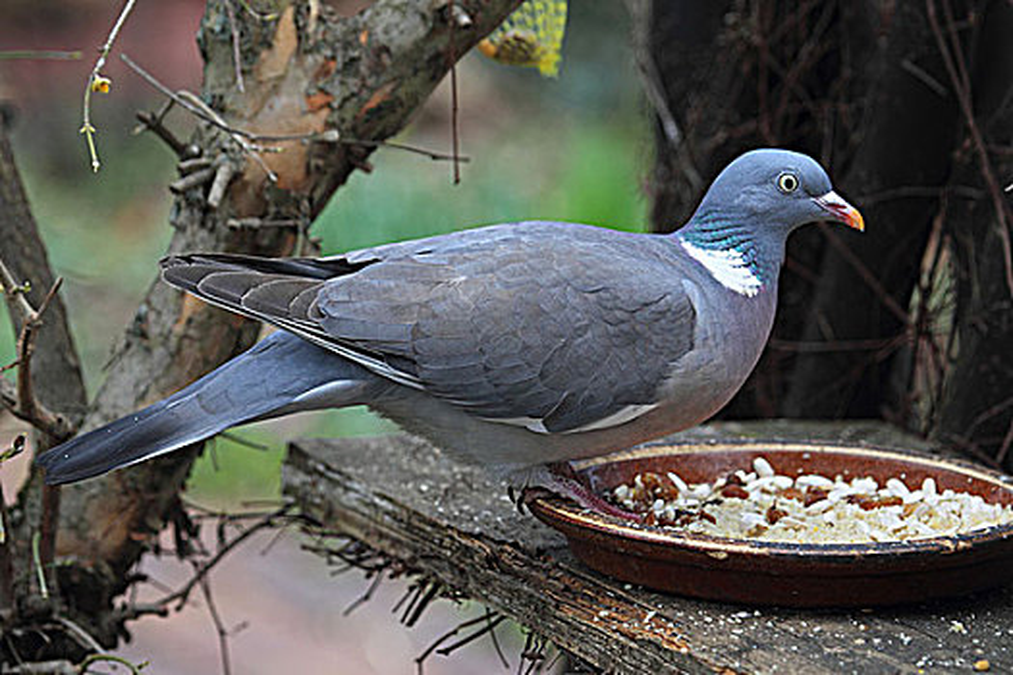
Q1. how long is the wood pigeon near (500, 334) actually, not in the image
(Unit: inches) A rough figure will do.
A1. About 15 inches

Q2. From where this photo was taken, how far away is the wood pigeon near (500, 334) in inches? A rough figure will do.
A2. About 33 inches

